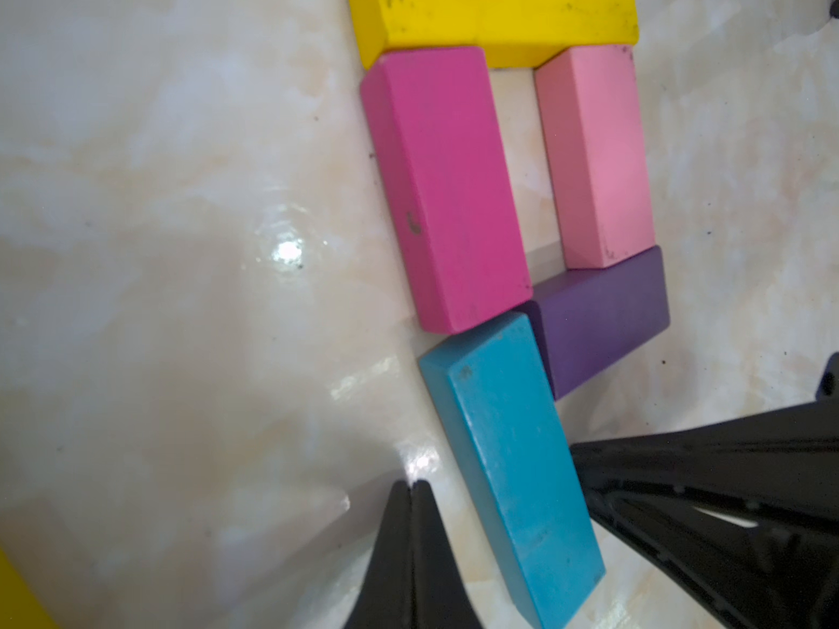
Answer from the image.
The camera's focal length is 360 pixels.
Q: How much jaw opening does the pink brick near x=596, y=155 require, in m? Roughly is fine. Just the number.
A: 0.03
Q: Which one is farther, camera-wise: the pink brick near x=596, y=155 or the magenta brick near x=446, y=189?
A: pink brick
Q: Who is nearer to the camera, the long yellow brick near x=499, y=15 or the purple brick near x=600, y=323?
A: long yellow brick
